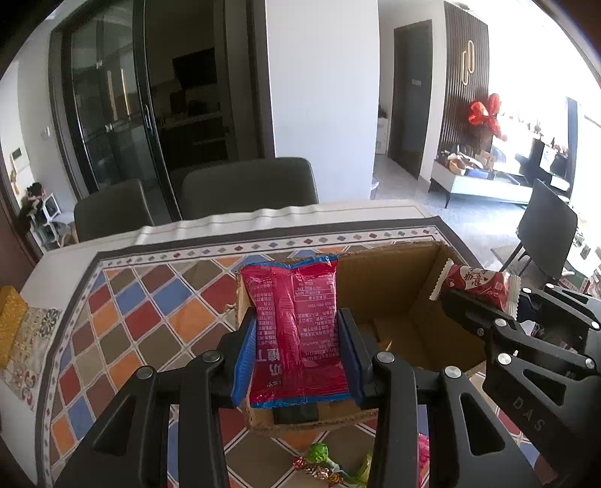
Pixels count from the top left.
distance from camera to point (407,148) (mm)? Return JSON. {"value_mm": 2691}
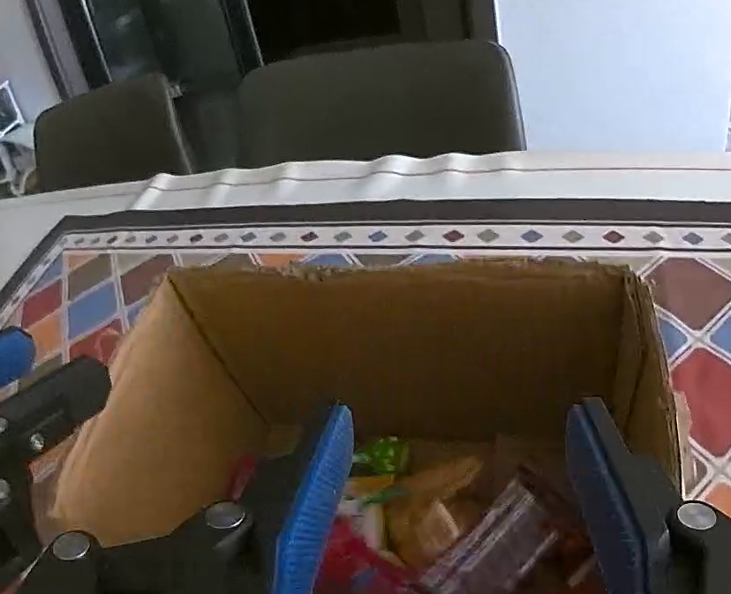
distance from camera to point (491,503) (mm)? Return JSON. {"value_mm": 264}
